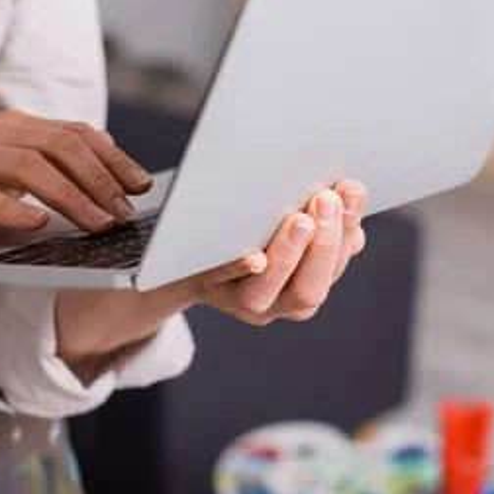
(1) Find out if the paint palette at x=322, y=471 is farther than 1.7 metres from the camera
Answer in JSON.
Solution: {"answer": true}
(2) Find out if the dark couch is farther than 4 metres from the camera
Answer in JSON.
Solution: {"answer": false}
(3) Find out if the laptop keyboard is farther than 0.5 metres from the camera
Answer in JSON.
Solution: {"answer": true}
(4) Find out if the laptop is farther than 0.8 metres from the camera
Answer in JSON.
Solution: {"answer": true}
(5) Find out if the surface at x=322, y=342 is farther than 1 metre from the camera
Answer in JSON.
Solution: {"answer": true}
(6) Find out if the surface at x=402, y=242 is farther than 2 metres from the camera
Answer in JSON.
Solution: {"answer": true}
(7) Taking depth into account, what's the distance between the dark couch at x=247, y=369 and the paint palette at x=322, y=471, in meters? Answer in JSON.
Solution: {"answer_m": 0.22}
(8) Checking: how far is the surface at x=298, y=230 from my camera right now, in meters? Answer in JSON.
Solution: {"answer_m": 1.04}
